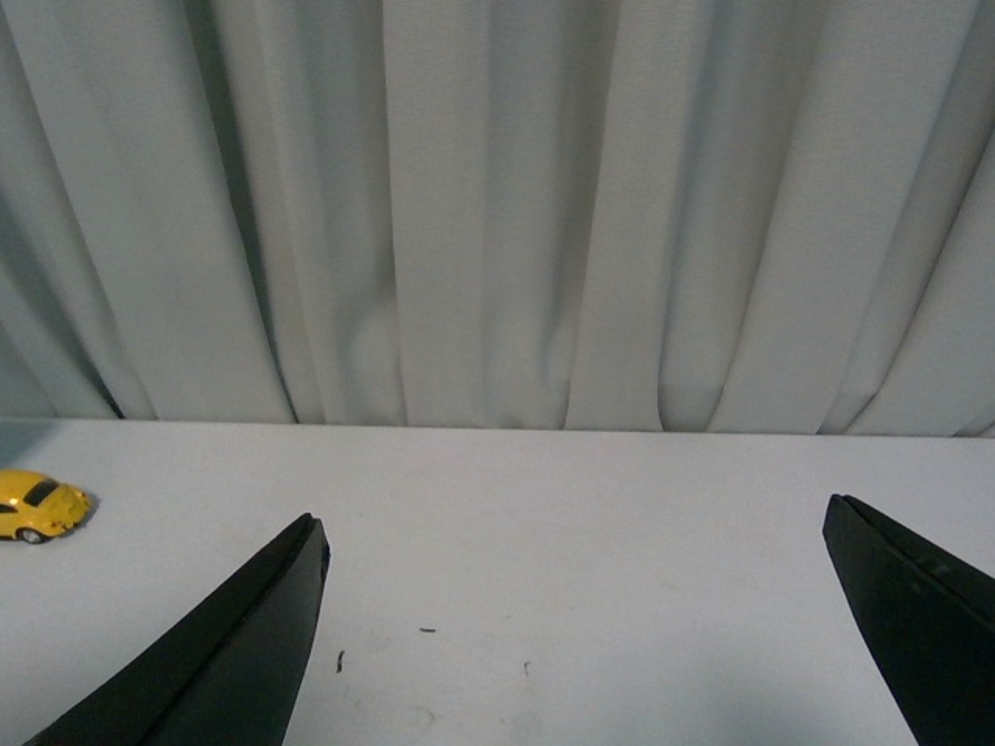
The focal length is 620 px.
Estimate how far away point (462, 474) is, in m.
0.515
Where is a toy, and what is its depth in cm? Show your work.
Pixel: (42, 507)
Edge pixels: (45, 476), (45, 540)
Apparent size = 540 - 476 = 64 px
Physical size ~ 4.6 cm
Distance from the camera = focal length * physical size / apparent size = 620 * 4.6 / 64 = 44.6 cm
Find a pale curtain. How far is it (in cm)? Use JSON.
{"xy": [498, 202], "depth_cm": 42.7}
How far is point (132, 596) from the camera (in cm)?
41.1
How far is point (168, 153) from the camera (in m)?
0.419
